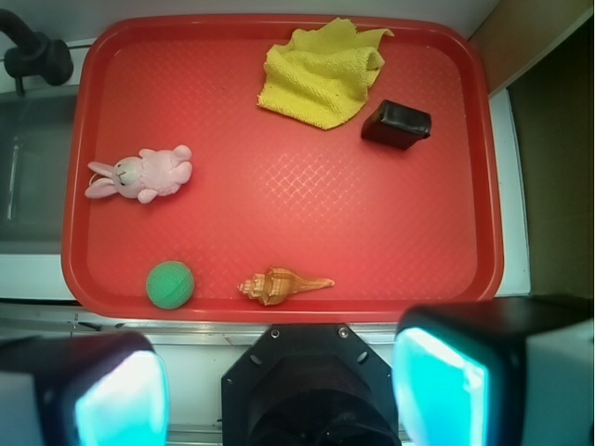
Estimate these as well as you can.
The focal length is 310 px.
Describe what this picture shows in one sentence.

A red tray holds a pink toy rabbit, a yellow cloth, a small black box, a green ball and a brown spiral shell, with parts of a gripper visible at the bottom.

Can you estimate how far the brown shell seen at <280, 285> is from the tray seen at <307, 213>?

about 7.5 cm

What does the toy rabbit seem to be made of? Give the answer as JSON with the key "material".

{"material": "soft fabric"}

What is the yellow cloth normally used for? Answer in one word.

Cleaning

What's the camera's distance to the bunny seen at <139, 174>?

about 26.0 cm

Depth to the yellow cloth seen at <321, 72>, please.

about 29.2 cm

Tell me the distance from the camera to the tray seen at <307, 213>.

about 29.0 cm

